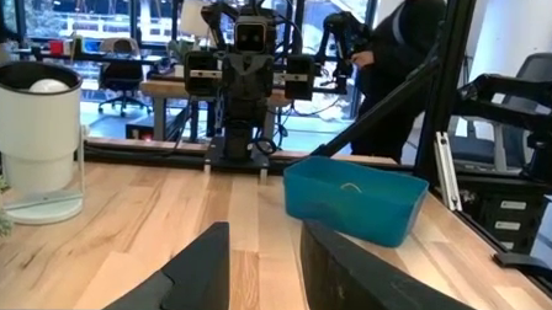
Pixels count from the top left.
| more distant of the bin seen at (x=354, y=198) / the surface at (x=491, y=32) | surface at (x=491, y=32) |
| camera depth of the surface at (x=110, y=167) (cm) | 72.5 |
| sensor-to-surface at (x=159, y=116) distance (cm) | 207.2 |
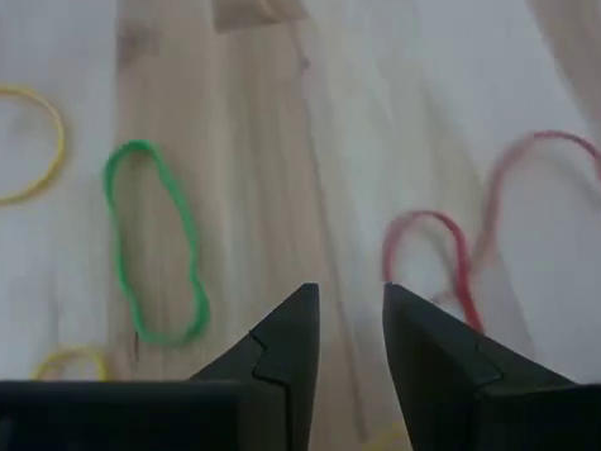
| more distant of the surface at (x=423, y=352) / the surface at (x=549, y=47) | surface at (x=549, y=47) |
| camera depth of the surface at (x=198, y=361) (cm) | 13.0 |
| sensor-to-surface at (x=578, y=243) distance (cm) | 13.1 |
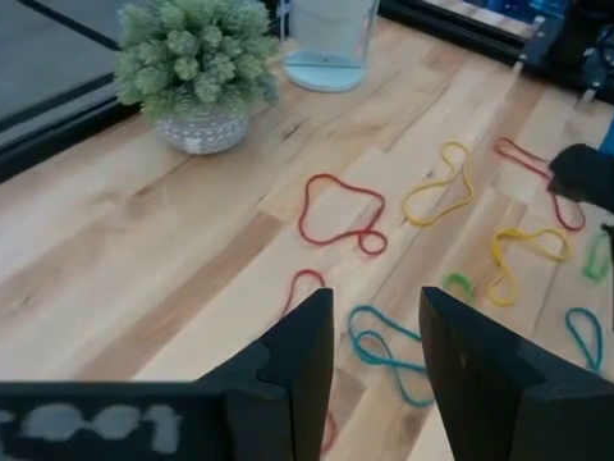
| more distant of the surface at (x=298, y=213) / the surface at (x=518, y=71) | surface at (x=518, y=71) |
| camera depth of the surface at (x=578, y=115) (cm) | 53.2 |
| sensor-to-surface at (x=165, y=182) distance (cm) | 39.9 |
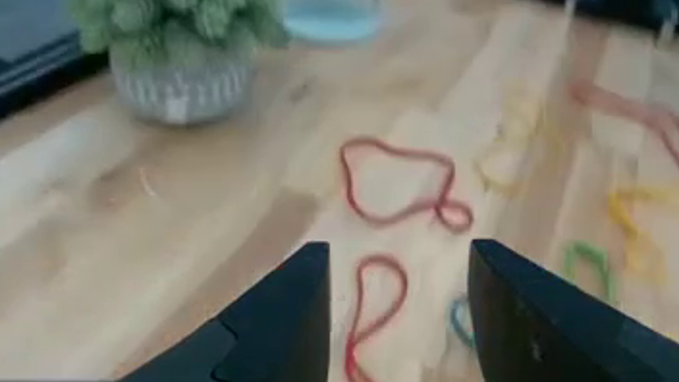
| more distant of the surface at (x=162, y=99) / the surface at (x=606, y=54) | surface at (x=606, y=54) |
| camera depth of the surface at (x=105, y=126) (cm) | 42.8 |
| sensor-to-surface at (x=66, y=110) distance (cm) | 43.9 |
